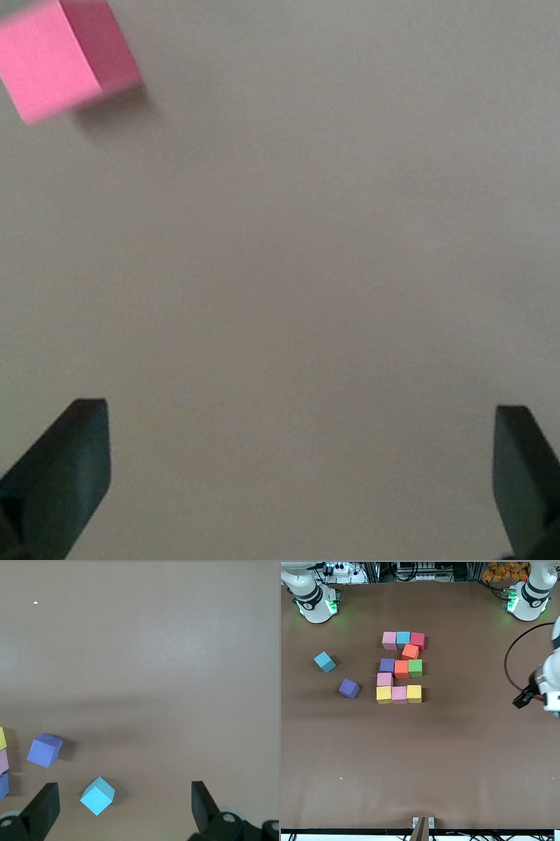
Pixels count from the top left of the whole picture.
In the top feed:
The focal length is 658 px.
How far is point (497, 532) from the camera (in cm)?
52.0
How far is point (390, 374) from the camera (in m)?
0.496
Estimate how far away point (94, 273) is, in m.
0.507
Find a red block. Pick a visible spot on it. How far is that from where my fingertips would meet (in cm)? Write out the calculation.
Where the fingertips would meet: at (302, 439), depth ~ 16.4 cm
Red block: at (58, 58), depth ~ 40.4 cm
Forward = object depth - fingertip depth = 40.4 - 16.4 = 24.0 cm
Right of the fingertips ~ -16.6 cm
Down from the fingertips ~ -14.5 cm
Total distance = sqrt(forward**2 + right**2 + down**2) = sqrt(24.0**2 + (-16.6)**2 + (-14.5)**2) = 32.6 cm
